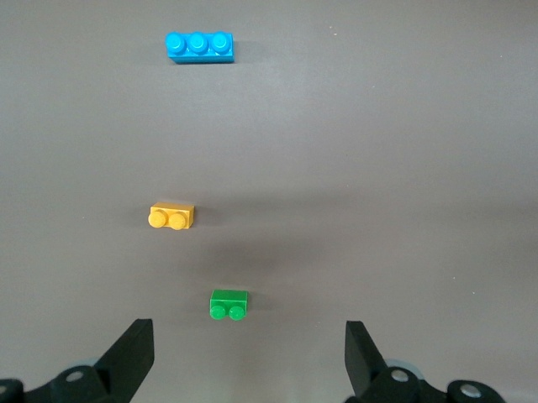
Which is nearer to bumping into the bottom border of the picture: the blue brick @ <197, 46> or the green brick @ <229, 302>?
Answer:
the green brick
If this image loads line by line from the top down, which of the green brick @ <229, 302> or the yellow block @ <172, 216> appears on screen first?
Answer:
the yellow block
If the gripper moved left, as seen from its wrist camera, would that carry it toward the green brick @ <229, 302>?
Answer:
yes
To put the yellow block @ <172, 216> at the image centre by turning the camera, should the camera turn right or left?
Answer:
left
